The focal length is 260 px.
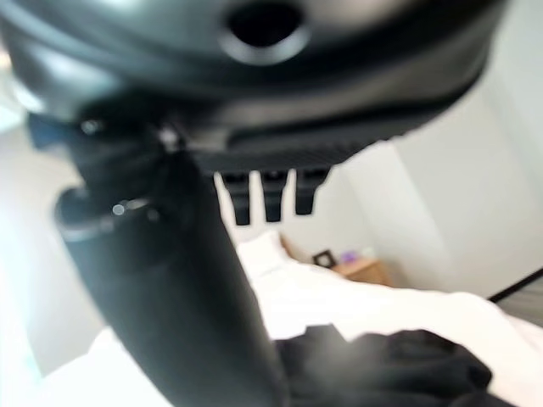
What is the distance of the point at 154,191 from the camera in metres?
0.07

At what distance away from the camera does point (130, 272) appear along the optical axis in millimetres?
70

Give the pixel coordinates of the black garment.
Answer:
(399, 369)

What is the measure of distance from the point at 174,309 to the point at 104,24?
7.0cm

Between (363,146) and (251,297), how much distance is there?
0.07m

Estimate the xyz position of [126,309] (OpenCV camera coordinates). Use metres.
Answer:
(-0.042, 0.028, 0.075)

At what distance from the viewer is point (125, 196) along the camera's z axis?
0.222 ft

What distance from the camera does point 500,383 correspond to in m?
0.21

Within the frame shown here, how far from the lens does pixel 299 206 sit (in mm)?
139

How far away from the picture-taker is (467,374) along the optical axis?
0.21m

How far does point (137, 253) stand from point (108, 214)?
0.01 m

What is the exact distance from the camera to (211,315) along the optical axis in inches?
3.25

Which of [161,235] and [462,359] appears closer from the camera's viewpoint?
[161,235]

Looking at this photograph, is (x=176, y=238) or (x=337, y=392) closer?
(x=176, y=238)

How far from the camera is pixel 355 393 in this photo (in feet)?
0.78

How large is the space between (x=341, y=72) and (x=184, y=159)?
0.04 meters

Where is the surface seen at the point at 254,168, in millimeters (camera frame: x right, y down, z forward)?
(-5, -15, 82)
